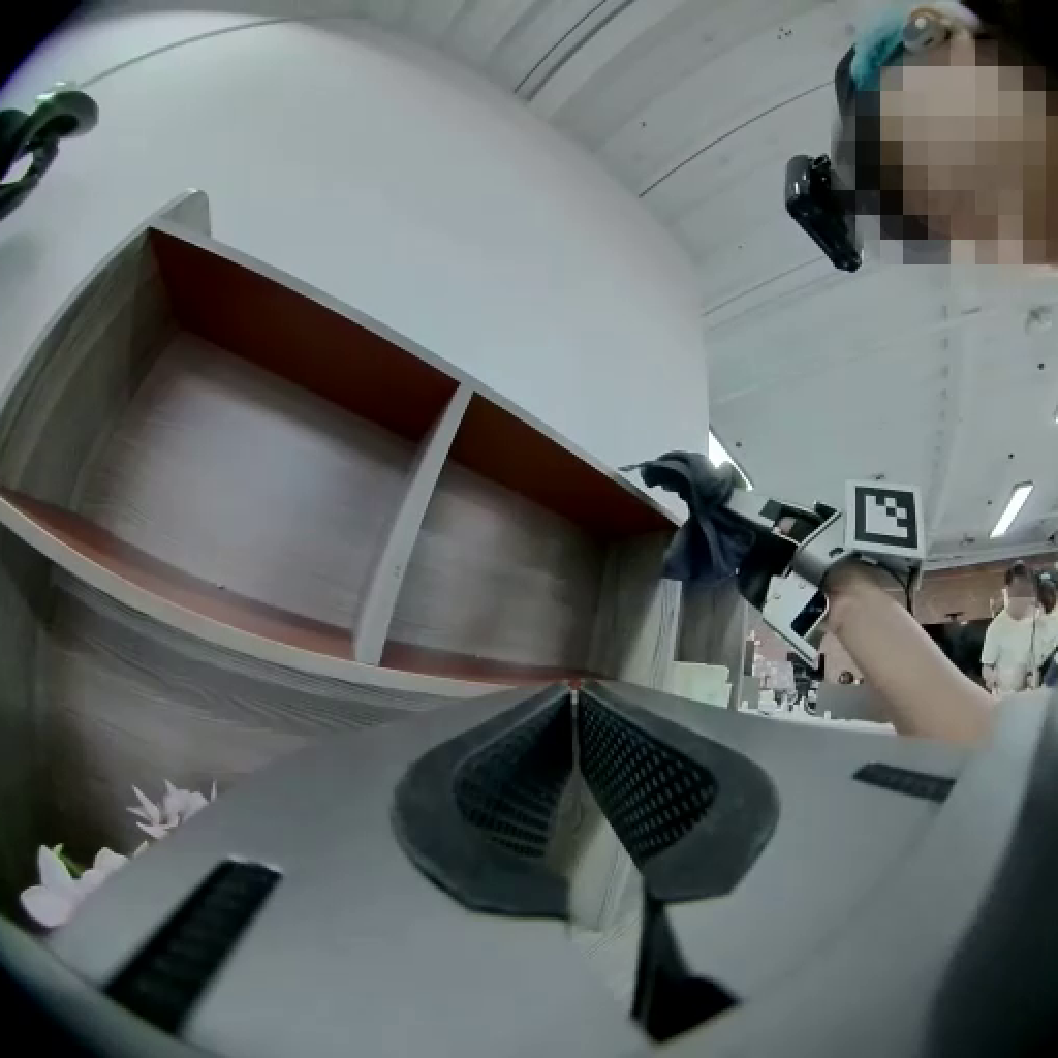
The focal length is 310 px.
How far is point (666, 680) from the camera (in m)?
0.34
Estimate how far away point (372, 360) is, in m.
0.20
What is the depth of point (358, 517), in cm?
26.9
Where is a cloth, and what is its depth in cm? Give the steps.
Position in the image: (707, 548)
Endpoints: (675, 451), (722, 579)
Span in pixels = √((722 − 675)² + (579 − 451)²) = 136 px
Physical span ≈ 14.8 cm
Distance = focal length × physical span / span in pixels = 310 × 14.8 / 136 = 33.7 cm
